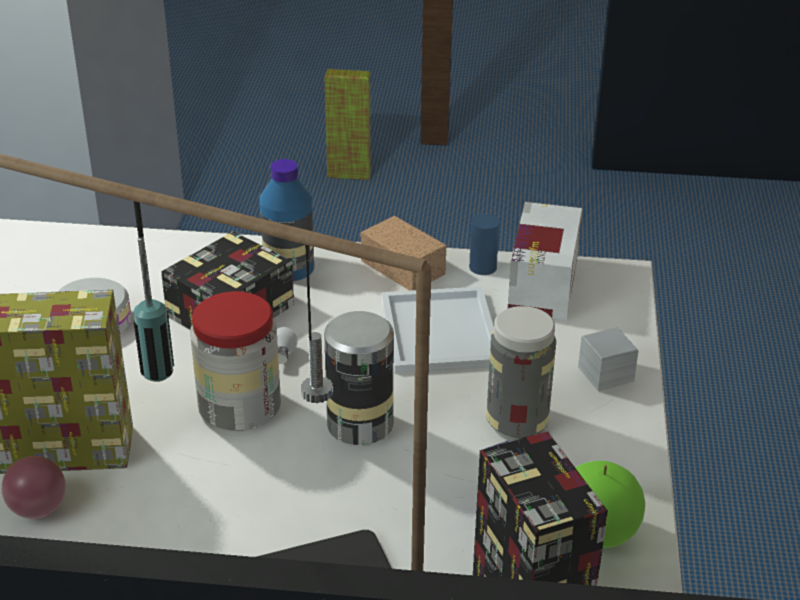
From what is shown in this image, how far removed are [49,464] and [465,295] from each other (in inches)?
20.40

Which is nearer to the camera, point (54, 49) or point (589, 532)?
point (589, 532)

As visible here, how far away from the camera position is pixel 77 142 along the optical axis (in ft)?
7.58

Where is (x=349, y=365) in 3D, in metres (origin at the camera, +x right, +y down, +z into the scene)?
(-0.047, 0.061, 1.216)

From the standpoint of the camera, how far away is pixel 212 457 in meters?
1.26

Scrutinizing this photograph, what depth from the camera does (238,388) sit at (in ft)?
4.12

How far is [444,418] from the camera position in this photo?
1.31m

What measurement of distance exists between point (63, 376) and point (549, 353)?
1.478ft

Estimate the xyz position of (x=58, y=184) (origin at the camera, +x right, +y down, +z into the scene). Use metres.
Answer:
(-0.621, -0.210, 2.366)

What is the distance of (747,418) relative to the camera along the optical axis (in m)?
2.44

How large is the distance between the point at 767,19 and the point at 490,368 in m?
1.95

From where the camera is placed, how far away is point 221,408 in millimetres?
1273

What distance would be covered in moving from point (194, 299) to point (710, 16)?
75.25 inches

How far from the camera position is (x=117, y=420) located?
121.4 centimetres

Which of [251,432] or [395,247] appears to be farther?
[395,247]

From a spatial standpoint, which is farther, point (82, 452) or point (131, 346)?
point (131, 346)

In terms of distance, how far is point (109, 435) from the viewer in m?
1.22
